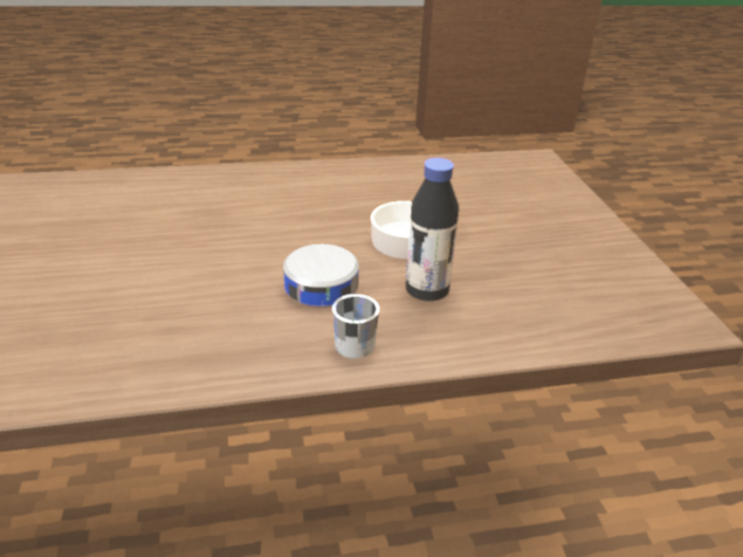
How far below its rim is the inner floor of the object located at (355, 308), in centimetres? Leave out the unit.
4.3
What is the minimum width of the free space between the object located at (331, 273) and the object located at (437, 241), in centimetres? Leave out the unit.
5.5
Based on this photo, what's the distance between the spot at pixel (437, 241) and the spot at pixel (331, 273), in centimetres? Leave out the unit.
12.1
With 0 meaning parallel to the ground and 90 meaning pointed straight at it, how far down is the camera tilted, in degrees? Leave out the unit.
35
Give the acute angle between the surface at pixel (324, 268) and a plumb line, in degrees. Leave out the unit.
90
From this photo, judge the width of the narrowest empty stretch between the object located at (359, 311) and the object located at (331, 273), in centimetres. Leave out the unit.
4.4
